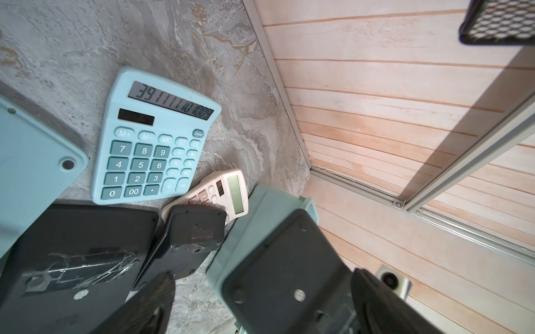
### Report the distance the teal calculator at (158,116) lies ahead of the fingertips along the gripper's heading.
The teal calculator at (158,116): 14.6 centimetres.

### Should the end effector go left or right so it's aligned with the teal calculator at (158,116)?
I'm going with left.

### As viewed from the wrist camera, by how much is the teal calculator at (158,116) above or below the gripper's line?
Offset is 4.5 centimetres up.

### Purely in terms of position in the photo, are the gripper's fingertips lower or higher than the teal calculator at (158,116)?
The gripper's fingertips are lower in the photo.

